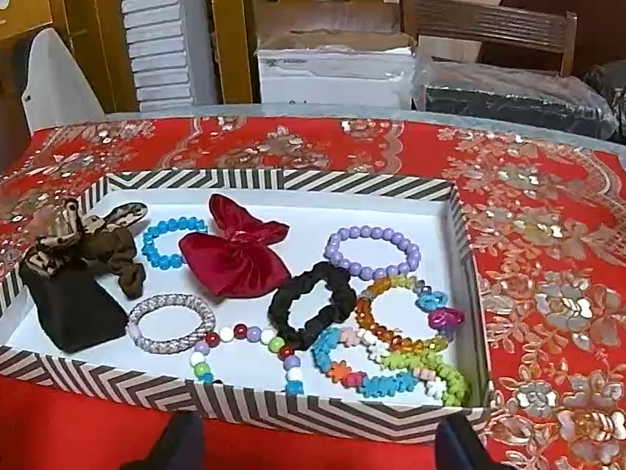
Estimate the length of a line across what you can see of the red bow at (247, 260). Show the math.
True size ≈ 7.3 cm
Opposite edges: (190, 233), (288, 279)
Size in pixels = √((288 - 190)² + (279 - 233)²) = 108 px
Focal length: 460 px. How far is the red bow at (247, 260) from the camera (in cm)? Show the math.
Distance from the camera = focal length × true size / size in pixels = 460 × 7.3 / 108 = 31.1 cm
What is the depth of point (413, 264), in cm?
32.2
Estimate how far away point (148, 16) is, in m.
0.98
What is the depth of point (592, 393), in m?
0.24
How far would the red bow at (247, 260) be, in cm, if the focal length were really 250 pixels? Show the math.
Distance from the camera = focal length × true size / size in pixels = 250 × 7.3 / 108 = 16.9 cm
